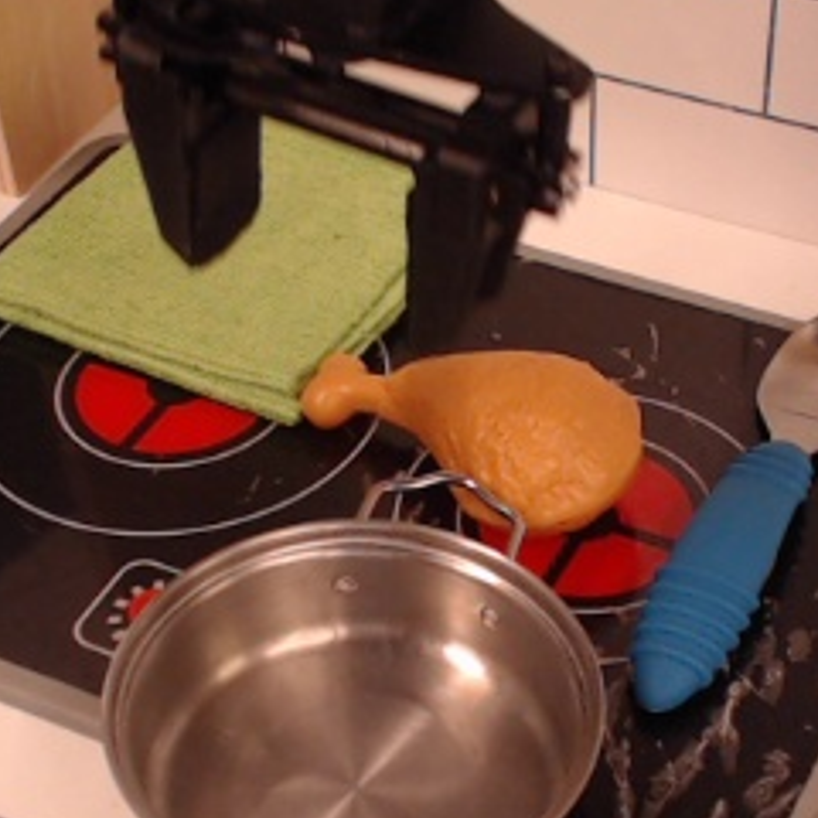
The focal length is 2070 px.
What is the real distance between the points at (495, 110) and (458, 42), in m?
0.01
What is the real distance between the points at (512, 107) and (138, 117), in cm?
7.7
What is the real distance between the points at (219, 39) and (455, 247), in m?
0.07
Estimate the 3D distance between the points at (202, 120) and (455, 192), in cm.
6.2
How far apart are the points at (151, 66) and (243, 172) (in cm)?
4.3
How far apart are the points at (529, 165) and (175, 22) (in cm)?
7.6
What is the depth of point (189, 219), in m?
0.42
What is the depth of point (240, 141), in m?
0.43
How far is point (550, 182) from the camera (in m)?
0.38
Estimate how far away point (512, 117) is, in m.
0.38
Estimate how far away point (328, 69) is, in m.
0.40
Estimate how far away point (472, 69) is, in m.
0.37
